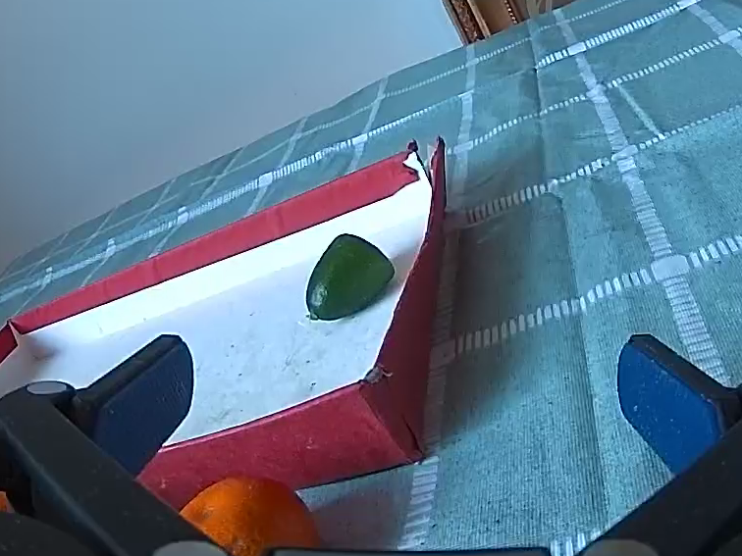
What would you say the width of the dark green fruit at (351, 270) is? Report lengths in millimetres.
About 40 millimetres across.
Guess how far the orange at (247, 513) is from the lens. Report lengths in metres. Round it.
The camera is 0.18 metres from the orange at (247, 513).
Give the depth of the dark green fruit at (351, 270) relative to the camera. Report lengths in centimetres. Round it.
Maybe 31 centimetres.
